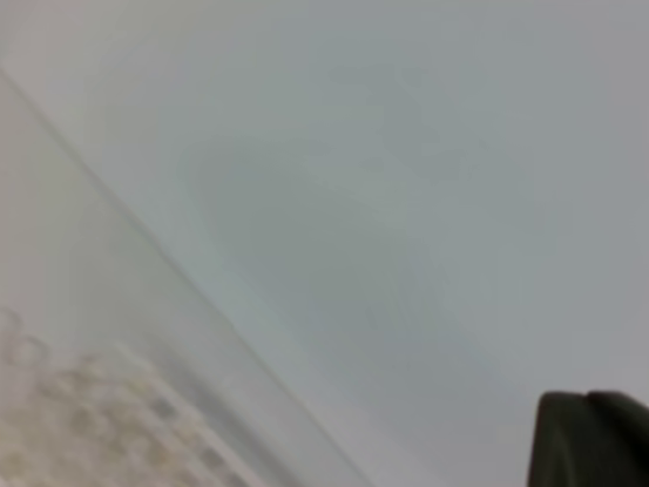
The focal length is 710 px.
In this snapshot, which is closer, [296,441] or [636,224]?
[636,224]

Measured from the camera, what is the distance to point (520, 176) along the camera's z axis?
368mm

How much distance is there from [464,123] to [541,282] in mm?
92

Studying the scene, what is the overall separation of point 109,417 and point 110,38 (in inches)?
13.28

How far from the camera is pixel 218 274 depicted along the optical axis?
0.549m

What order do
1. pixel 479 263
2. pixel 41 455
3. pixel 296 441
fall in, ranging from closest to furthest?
pixel 41 455 → pixel 479 263 → pixel 296 441

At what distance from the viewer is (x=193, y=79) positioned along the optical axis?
1.697 feet

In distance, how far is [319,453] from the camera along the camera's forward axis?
19.60 inches

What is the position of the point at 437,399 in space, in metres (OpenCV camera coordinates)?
(0.068, 0.095, 0.437)

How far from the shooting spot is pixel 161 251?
0.590 m

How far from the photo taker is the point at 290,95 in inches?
18.07

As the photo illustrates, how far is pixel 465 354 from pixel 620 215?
121mm

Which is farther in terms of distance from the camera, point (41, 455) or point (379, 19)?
point (379, 19)

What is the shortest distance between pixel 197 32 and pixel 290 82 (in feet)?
0.307

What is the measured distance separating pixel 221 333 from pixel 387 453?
156 millimetres

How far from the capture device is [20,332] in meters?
0.477

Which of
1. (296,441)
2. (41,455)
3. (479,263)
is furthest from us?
(296,441)

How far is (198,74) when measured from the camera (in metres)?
0.511

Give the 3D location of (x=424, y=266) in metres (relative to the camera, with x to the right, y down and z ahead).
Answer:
(0.058, 0.014, 0.420)

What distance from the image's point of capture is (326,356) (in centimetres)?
49.4

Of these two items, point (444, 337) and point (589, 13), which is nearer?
point (589, 13)

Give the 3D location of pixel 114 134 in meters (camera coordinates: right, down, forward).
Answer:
(-0.178, -0.092, 0.601)

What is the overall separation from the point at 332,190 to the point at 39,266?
0.235m
